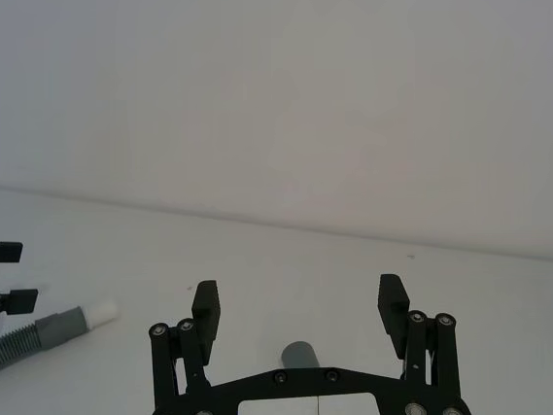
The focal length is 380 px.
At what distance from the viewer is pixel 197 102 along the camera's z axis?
0.51 m

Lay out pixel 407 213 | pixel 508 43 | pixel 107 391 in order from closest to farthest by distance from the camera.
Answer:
pixel 107 391, pixel 508 43, pixel 407 213

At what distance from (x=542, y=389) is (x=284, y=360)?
0.705 ft

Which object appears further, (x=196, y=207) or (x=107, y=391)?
(x=196, y=207)

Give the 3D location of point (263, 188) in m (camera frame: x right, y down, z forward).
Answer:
(-0.018, -0.028, 0.555)

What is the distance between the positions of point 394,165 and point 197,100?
0.887 ft

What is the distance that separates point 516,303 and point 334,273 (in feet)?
0.63

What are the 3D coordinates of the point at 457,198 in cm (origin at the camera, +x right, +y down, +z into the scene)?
(23.1, -1.1, 48.2)

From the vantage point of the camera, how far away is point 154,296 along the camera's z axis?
396 millimetres

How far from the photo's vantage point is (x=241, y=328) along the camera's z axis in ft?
1.15

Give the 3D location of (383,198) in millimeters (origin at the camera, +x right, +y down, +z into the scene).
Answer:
(144, -12, 511)

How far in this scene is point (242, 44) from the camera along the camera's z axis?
459mm

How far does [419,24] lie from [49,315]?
465 mm

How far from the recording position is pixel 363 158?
492mm

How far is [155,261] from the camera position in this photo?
18.07 inches

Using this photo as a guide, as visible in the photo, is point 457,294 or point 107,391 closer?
point 107,391

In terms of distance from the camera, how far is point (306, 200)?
54.5cm

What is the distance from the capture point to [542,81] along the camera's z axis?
403 millimetres

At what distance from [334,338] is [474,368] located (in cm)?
12.1

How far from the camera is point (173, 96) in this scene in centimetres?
51.1

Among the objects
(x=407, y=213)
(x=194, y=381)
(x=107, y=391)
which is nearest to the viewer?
(x=194, y=381)

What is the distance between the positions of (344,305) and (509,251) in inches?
11.46
